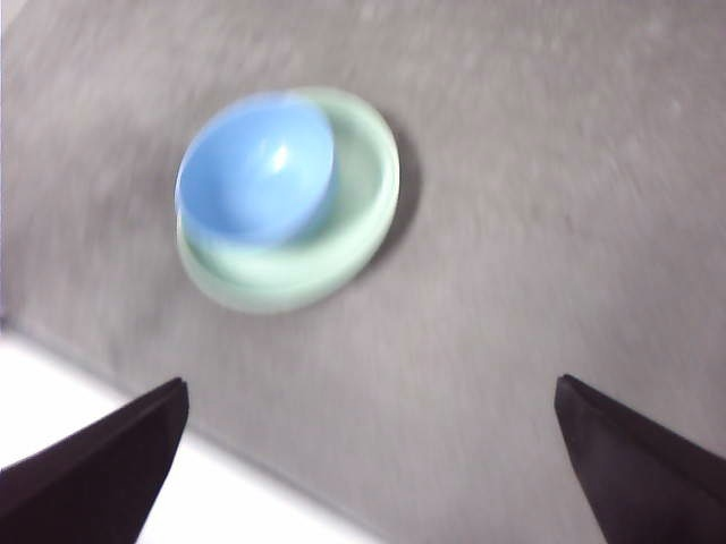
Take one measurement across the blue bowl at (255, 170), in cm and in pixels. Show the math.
True span ≈ 12.6 cm
Opposite edges: (179, 169), (331, 169)
Apparent span = 331 - 179 = 152 px
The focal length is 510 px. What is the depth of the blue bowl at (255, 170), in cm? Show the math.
Depth = focal length · true span / apparent span = 510 · 12.6 / 152 = 42.3 cm
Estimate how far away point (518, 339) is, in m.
0.349
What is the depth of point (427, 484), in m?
0.335
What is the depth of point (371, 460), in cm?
35.0
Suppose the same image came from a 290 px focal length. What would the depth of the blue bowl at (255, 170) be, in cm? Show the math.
Depth = focal length · true span / apparent span = 290 · 12.6 / 152 = 24.0 cm
